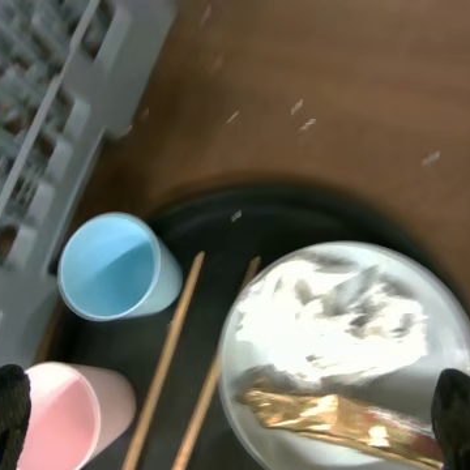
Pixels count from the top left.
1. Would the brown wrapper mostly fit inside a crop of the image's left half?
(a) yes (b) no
b
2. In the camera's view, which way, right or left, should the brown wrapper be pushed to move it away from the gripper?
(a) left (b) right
b
